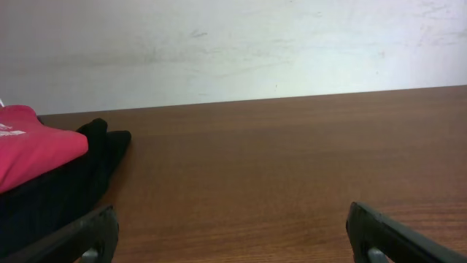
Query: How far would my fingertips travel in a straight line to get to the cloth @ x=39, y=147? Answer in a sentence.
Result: The cloth @ x=39, y=147 is located 0.311 m from the end effector's fingertips.
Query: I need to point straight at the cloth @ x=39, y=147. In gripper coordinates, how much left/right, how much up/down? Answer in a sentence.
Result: In the tool frame, pointing the fingers straight at the cloth @ x=39, y=147 calls for a shift of 0.242 m left and 0.073 m down.
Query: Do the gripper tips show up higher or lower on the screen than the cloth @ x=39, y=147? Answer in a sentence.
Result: The gripper tips are lower in the shot.
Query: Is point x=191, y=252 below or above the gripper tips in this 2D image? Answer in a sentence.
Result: In the 2D image, point x=191, y=252 is below the gripper tips.
